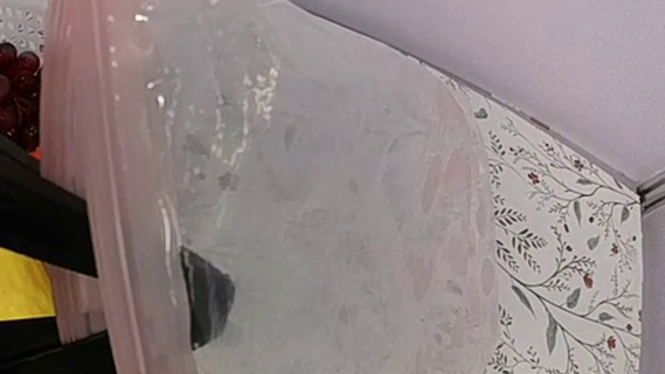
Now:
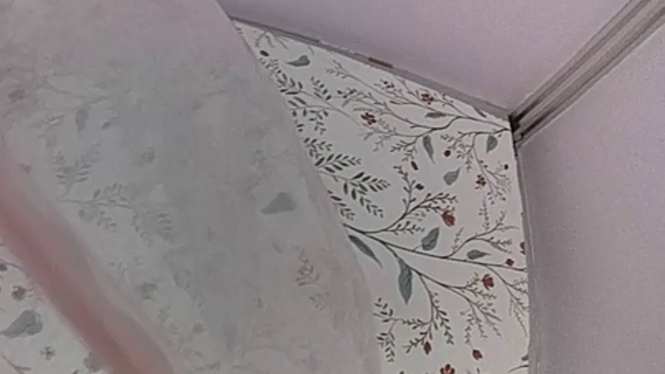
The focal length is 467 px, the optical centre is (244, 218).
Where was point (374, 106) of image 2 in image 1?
[538, 166]
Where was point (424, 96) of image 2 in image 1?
[576, 162]
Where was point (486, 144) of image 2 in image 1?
[621, 215]
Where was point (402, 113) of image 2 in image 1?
[559, 176]
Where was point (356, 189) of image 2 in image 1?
[521, 244]
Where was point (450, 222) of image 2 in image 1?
[589, 284]
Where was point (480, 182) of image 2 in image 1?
[614, 251]
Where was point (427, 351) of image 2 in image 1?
out of view
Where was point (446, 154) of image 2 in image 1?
[590, 220]
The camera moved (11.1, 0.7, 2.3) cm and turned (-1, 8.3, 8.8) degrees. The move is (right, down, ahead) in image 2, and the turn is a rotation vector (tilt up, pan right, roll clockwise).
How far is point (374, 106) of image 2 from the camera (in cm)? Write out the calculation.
Same point in image 1: (538, 166)
Lens distortion: too large to triangulate
Depth ≈ 46.0 cm
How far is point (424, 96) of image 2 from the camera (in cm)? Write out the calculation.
Same point in image 1: (576, 162)
Lens distortion: too large to triangulate
Depth ≈ 48.5 cm
